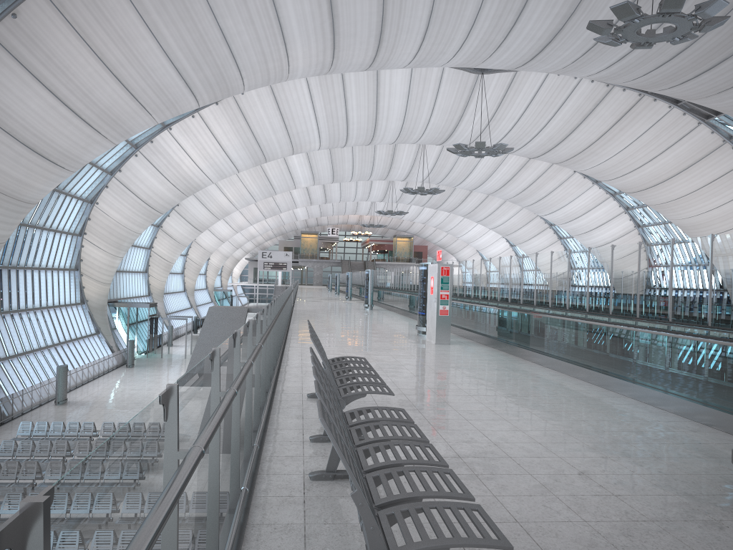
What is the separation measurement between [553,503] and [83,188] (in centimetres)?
3824

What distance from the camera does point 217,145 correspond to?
40.9 meters

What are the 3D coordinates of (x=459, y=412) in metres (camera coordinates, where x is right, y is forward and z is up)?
(1.01, 6.86, -1.48)

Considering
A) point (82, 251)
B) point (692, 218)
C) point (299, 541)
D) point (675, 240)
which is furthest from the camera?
point (692, 218)

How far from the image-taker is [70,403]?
3048 cm

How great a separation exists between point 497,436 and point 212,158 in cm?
3894

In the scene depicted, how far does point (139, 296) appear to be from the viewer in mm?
57216

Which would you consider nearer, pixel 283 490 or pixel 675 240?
pixel 283 490

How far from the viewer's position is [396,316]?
82.5 feet

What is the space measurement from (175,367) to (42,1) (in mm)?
27627

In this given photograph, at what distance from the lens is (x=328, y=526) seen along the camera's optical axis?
3585 mm

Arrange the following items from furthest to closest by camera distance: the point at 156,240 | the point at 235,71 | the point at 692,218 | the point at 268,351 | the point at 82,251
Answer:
the point at 156,240 → the point at 692,218 → the point at 82,251 → the point at 235,71 → the point at 268,351

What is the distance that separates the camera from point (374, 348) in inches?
512

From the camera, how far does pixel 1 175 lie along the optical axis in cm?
2410

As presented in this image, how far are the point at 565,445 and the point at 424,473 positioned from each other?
63.8 inches

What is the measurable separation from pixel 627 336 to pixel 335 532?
6140 millimetres

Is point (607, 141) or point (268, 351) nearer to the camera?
point (268, 351)

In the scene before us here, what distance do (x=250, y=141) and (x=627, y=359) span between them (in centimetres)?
3656

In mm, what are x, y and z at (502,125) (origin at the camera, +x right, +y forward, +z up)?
(9409, 43801, 10298)

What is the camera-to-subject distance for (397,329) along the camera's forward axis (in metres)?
18.4

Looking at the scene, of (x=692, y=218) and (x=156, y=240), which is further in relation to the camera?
(x=156, y=240)

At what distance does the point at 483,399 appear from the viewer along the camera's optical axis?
762 centimetres

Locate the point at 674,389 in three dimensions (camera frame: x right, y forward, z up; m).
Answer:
(3.56, 7.33, -1.33)
